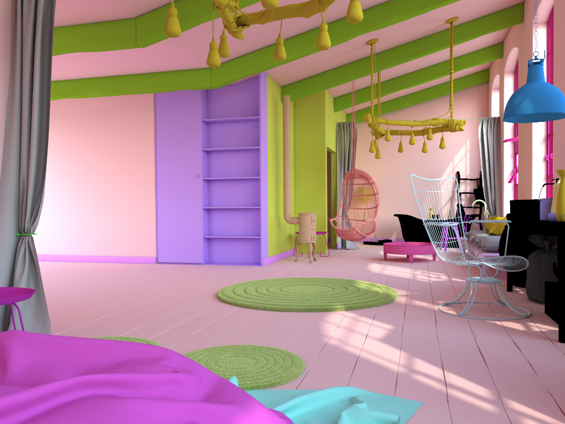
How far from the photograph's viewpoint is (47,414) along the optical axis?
4.47ft

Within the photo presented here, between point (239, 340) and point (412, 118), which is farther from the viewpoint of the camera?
point (412, 118)

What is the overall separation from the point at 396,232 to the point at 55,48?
9249mm

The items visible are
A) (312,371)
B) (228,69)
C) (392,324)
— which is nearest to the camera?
(312,371)

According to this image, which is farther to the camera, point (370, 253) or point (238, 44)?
point (370, 253)

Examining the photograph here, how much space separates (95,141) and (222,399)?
7.84 meters

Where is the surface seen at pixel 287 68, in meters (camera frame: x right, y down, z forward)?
(0.09, -2.31, 8.28)

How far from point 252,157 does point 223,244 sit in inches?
59.0

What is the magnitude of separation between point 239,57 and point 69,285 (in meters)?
3.79

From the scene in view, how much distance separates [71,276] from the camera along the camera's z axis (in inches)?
276

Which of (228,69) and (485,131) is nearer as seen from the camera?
(228,69)

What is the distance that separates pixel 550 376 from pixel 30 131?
372cm

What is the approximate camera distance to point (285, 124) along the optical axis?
28.4 ft

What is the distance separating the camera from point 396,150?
1280 cm

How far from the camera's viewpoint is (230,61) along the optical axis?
286 inches

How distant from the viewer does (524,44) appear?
8076mm

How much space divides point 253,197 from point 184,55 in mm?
2538

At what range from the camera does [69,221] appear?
891cm

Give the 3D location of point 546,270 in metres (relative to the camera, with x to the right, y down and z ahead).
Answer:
(2.48, 0.55, 4.83)

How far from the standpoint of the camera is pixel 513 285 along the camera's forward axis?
19.6ft

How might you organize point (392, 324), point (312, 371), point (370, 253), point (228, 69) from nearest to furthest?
point (312, 371) → point (392, 324) → point (228, 69) → point (370, 253)

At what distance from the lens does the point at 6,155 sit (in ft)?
12.0

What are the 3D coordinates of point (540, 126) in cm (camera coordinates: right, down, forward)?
(377, -125, 755)
